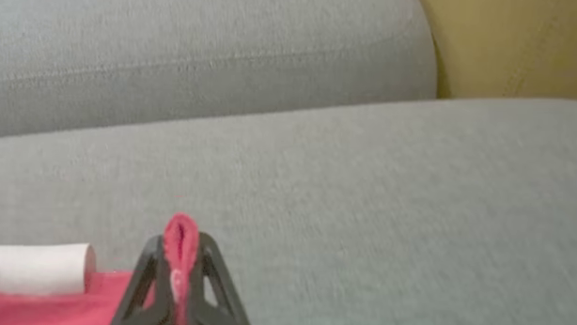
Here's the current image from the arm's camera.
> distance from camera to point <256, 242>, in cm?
The camera is 22 cm from point <256, 242>.
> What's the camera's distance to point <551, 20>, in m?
0.40 m from the camera.
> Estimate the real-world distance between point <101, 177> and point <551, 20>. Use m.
Close to 0.34 m.
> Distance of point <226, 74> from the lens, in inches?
Around 16 in.
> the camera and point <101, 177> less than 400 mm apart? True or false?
true
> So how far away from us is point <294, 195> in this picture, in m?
Around 0.24 m.
